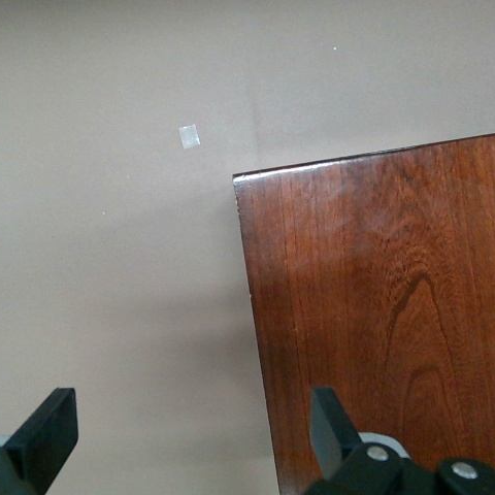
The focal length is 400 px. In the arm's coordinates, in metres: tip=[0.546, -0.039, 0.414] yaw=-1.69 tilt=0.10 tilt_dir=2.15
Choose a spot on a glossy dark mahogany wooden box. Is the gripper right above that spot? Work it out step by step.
Glossy dark mahogany wooden box: pixel (392, 263)
Spot straight below the gripper: (236, 249)
Error right in the picture: about 0.150 m
Error up in the picture: about 0.017 m, after correcting for the viewing angle (in raw pixels, the point is below the landing spot)
Picture right, in the arm's axes = (cos(yaw), sin(yaw)) = (cos(-1.69), sin(-1.69)) = (-0.119, -0.993)
Picture up, in the arm's axes = (-sin(yaw), cos(yaw)) = (0.993, -0.119)
Move = error right * picture right + error up * picture up = 0.150 * (-0.119, -0.993) + 0.017 * (0.993, -0.119) = (-0.001, -0.151) m
New position = tip + move = (0.546, -0.039) + (-0.001, -0.151) = (0.545, -0.190) m
Distance to move = sqrt((-0.001)^2 + (-0.151)^2) = 0.151 m
Lined up (within 0.02 m)? 0.151 >= 0.02, so no
